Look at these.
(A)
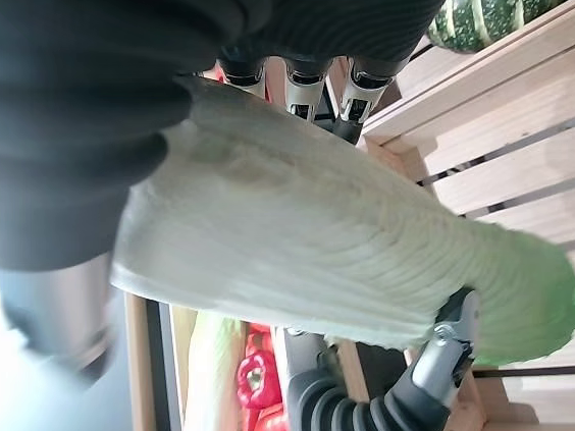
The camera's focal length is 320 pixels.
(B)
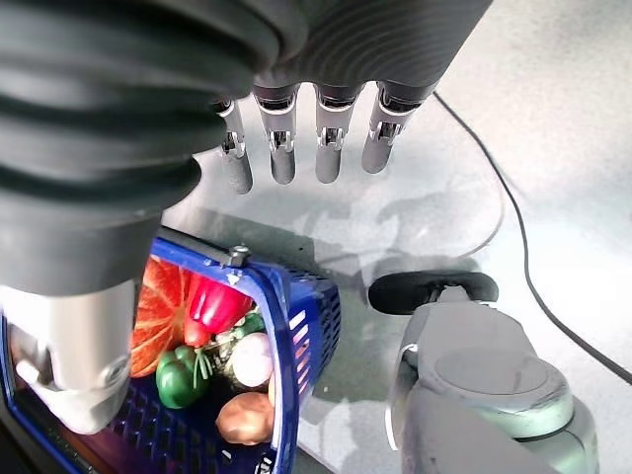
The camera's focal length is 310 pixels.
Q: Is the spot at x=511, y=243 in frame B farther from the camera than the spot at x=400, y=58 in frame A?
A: Yes.
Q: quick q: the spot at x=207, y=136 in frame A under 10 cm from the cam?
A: Yes.
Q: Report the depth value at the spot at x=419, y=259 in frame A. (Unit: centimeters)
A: 16.3 cm.
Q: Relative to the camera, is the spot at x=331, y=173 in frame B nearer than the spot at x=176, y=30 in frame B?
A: No.
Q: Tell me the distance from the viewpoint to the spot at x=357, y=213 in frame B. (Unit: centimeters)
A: 62.0 cm.
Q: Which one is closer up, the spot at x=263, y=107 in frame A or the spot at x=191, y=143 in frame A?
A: The spot at x=191, y=143 in frame A.
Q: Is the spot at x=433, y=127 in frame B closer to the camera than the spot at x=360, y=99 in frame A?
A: No.
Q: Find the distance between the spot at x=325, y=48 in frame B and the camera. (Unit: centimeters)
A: 8.4 cm.
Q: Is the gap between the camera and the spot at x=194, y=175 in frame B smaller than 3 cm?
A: No.
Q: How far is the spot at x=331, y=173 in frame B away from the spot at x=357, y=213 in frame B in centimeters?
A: 43.1 cm.
